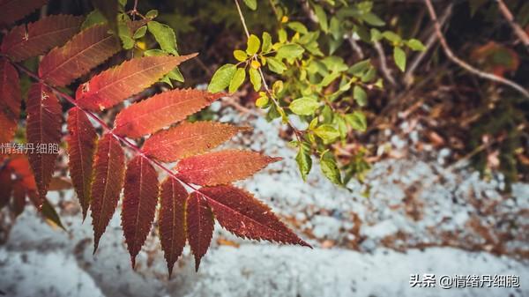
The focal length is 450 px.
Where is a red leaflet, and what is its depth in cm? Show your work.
Position in the image: (125, 80)
Opposite edges: (78, 101), (196, 54)
Apparent size = √((196 - 78)² + (101 - 54)²) = 127 px
Physical size ≈ 8.0 cm
Distance from the camera = focal length · physical size / apparent size = 450 · 8.0 / 127 = 28.3 cm
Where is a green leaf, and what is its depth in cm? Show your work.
Position in the image: (304, 159)
Opposite edges: (304, 142), (304, 180)
Apparent size = 180 - 142 = 38 px
Physical size ≈ 2.8 cm
Distance from the camera = focal length · physical size / apparent size = 450 · 2.8 / 38 = 33.2 cm
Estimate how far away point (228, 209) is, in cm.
27.9
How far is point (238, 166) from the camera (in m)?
0.281
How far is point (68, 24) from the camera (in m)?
0.295
